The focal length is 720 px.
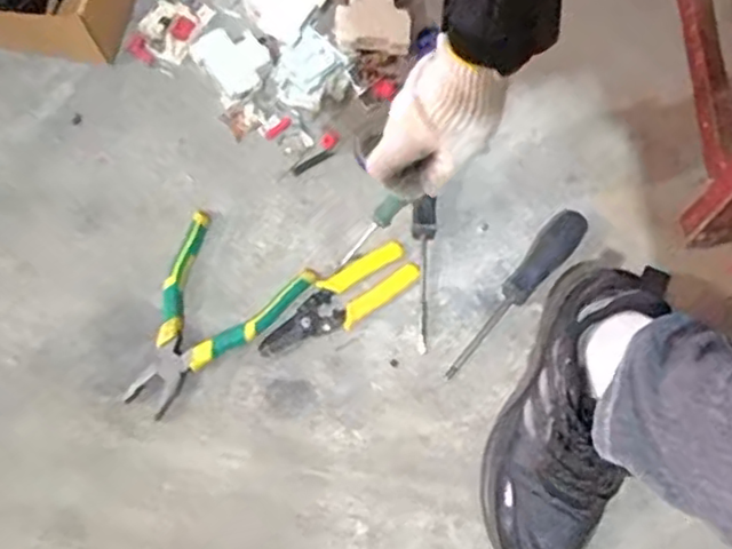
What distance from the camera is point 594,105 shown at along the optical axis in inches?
30.17

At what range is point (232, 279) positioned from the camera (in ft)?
2.356

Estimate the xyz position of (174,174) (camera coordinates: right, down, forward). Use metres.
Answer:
(-0.199, -0.105, 0.769)

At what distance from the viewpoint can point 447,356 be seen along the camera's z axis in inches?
26.59

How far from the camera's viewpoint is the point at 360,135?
2.502 feet

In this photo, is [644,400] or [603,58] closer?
[644,400]

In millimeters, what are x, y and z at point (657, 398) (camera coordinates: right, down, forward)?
(178, 76, 435)

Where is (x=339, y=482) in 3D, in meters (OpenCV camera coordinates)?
(-0.023, 0.183, 0.642)

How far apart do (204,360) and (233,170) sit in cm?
20.7

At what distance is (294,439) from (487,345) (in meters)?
0.197

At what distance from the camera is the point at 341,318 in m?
0.693

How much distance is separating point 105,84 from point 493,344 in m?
0.501

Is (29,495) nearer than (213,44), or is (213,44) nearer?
(29,495)

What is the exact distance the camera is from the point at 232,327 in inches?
27.18

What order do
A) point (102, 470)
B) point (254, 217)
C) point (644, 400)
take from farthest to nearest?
point (254, 217), point (102, 470), point (644, 400)

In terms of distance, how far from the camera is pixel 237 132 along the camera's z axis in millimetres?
775

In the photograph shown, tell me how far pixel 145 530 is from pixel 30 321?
0.774 ft

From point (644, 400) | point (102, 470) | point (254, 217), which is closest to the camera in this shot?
point (644, 400)

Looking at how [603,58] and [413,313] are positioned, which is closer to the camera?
[413,313]

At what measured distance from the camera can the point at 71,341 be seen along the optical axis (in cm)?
70.4

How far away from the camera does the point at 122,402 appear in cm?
67.8

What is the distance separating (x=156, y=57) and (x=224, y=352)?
34.6cm

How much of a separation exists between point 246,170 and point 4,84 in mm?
300
